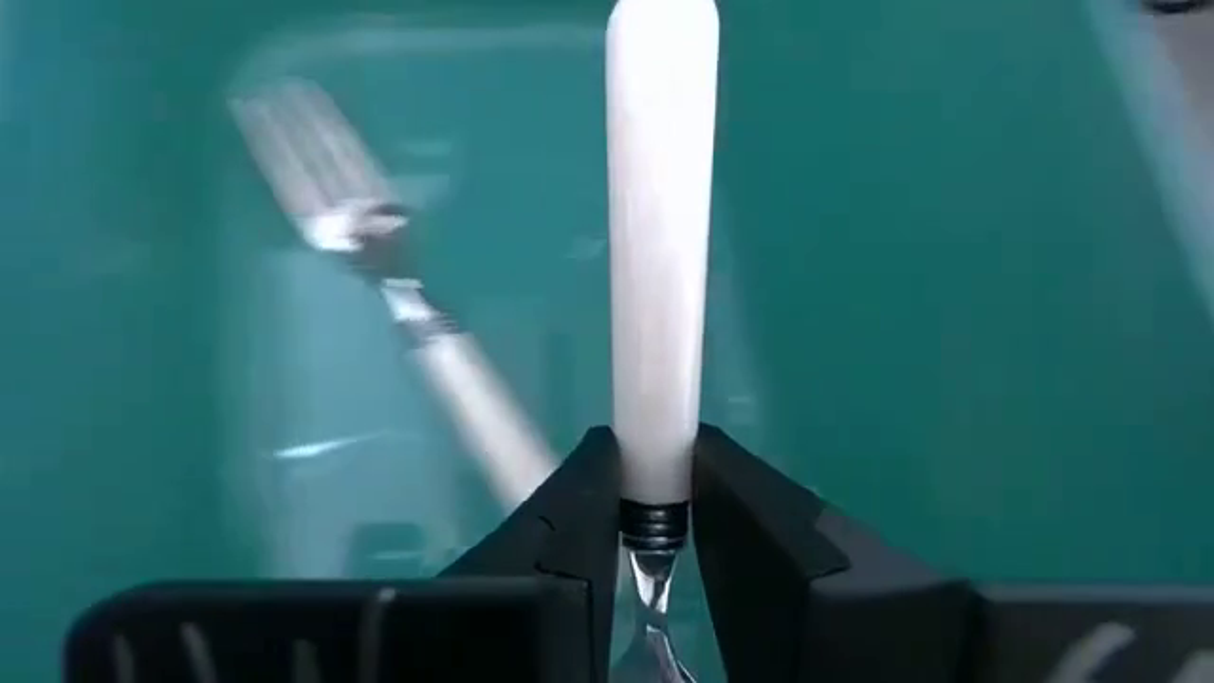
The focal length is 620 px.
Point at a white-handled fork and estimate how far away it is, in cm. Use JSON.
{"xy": [662, 226], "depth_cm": 8.4}
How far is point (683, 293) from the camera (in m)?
0.087
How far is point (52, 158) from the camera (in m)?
0.120
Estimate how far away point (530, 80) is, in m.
0.211
